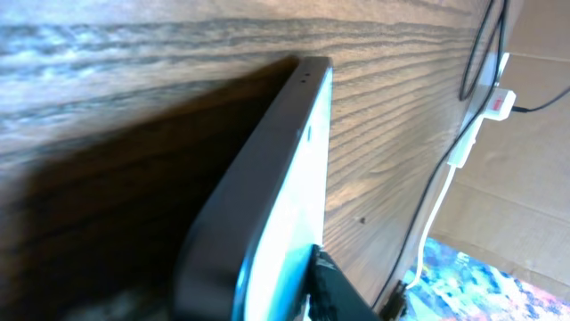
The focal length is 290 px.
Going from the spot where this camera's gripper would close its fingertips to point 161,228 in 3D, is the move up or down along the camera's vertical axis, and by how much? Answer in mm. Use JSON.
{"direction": "up", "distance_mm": 19}

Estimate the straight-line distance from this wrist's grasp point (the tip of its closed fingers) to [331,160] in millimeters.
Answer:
49

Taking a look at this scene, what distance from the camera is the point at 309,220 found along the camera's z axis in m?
0.080

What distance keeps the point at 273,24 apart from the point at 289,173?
3.8 cm

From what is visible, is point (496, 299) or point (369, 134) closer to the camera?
point (369, 134)

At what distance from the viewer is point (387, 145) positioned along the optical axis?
0.607 feet

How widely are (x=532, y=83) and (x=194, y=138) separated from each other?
3.251 ft

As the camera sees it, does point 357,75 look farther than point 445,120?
No

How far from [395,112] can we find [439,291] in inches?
42.56

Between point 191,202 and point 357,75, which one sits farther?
point 357,75

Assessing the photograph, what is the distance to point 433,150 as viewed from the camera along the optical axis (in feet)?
1.158

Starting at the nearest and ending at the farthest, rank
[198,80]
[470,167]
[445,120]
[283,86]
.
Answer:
[198,80] → [283,86] → [445,120] → [470,167]

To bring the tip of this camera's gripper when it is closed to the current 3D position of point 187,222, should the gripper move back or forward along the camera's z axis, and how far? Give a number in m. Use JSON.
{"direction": "back", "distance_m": 0.026}

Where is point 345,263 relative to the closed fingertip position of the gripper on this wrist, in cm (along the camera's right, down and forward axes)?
(4.3, 3.9, 10.9)

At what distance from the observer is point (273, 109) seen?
0.067m

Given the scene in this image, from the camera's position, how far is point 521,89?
2.545ft

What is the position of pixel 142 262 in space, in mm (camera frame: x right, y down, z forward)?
(-31, 22, 62)

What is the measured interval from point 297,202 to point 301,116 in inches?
0.76

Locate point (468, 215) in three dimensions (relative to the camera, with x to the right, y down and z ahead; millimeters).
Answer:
(576, 172, 908)

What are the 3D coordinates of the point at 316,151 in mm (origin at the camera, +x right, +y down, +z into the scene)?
(8, -3, 78)

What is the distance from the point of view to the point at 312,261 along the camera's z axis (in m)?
0.083

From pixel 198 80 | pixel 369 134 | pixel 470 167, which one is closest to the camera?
pixel 198 80

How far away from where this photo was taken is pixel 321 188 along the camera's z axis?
0.091m

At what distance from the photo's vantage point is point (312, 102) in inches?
2.69

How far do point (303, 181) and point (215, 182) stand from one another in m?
0.022

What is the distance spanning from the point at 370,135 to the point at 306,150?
0.095 m

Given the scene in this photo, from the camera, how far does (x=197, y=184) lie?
0.222 ft
